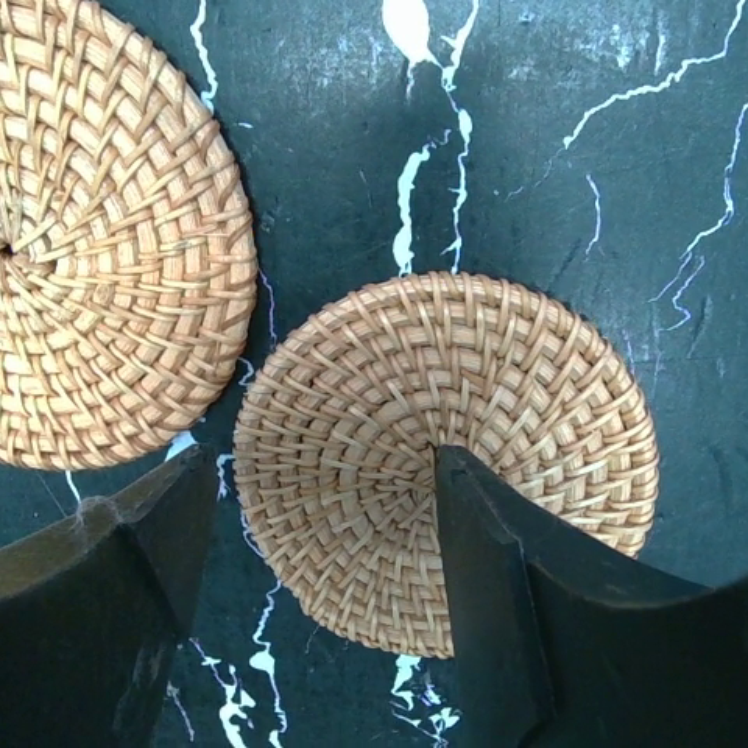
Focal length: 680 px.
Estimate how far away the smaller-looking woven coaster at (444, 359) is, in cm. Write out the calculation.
Actual span ≈ 9.2 cm
Edges: (263, 551), (615, 355)
Span in the image = √((615 − 263)² + (551 − 355)²) = 403 px
Depth = focal length × actual span / span in the image = 680 × 9.2 / 403 = 15.5 cm
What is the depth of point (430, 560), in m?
0.161
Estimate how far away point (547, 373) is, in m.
0.140
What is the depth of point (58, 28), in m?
0.130
